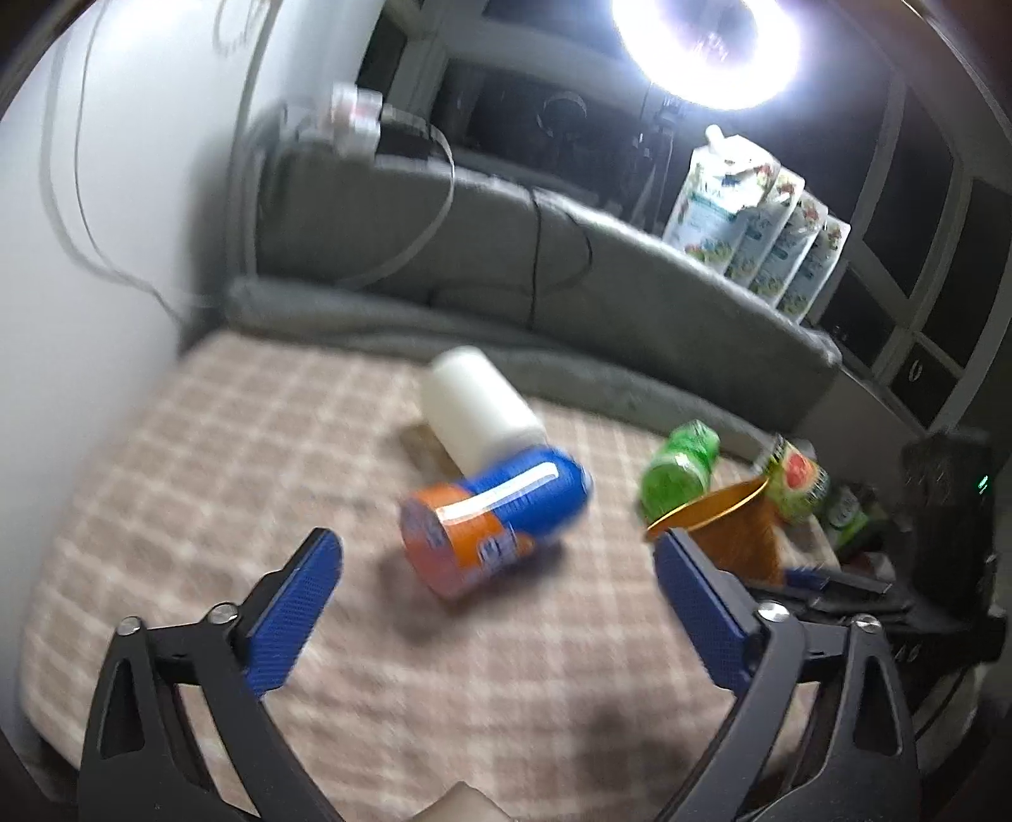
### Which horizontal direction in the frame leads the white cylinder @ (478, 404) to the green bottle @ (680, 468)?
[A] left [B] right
[B]

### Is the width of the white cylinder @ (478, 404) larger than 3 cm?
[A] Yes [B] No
[A]

